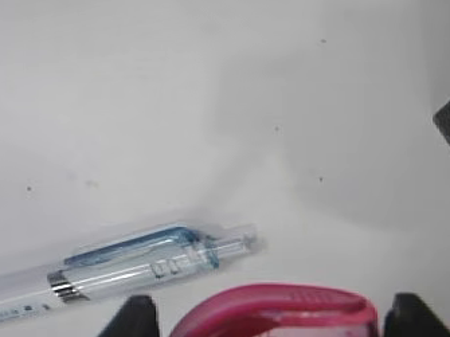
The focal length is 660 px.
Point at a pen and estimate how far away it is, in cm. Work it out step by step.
Position in the image: (167, 254)
Edges: (40, 267), (52, 311)
Apparent span = sqrt((52 - 40)^2 + (311 - 267)^2) = 46 px
Real span ≈ 1.5 cm
Depth = focal length * real span / apparent span = 660 * 1.5 / 46 = 21.5 cm
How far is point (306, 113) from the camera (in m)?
0.212
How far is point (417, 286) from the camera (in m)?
0.206
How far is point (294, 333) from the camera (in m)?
0.113
